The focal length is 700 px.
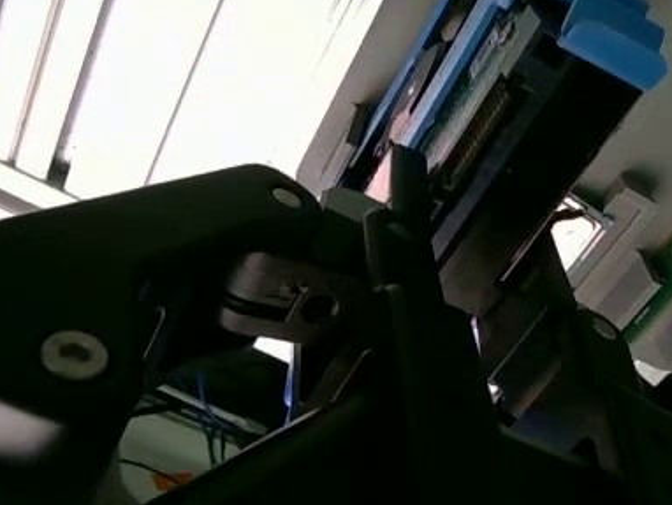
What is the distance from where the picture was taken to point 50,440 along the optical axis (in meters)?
0.066

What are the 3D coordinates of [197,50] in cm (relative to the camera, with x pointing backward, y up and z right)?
(-28.4, 8.0, -5.4)

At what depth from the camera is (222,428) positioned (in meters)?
1.258

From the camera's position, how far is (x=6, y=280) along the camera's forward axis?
7.7 centimetres

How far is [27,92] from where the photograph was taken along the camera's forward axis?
30.4 cm

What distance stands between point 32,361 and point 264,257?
0.041 metres

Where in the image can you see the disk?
(528, 44)

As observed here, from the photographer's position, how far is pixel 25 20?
0.288 meters

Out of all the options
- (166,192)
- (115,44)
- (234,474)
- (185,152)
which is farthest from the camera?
(185,152)

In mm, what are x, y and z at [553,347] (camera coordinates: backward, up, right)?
(-119, -17, 38)

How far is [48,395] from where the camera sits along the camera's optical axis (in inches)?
2.61

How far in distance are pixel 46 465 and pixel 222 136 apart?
0.802 feet

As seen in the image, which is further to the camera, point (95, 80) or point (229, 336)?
point (95, 80)

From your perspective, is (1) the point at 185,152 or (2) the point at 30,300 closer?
(2) the point at 30,300

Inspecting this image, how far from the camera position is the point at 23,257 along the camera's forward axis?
8.1 centimetres

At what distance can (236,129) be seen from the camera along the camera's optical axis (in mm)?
299

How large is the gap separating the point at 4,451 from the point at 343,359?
4.8cm

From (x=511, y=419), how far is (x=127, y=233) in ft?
0.235
